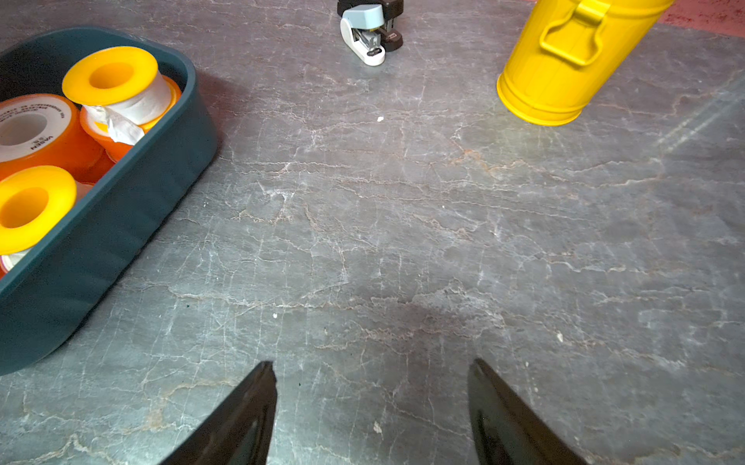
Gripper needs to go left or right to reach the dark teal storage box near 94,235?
Left.

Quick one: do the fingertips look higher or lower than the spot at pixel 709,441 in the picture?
Higher.

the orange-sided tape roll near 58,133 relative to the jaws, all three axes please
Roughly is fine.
Left by 225 mm, up by 61 mm, forward by 132 mm.

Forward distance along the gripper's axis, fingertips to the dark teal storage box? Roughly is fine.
79 mm.

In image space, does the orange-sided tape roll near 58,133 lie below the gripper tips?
No.

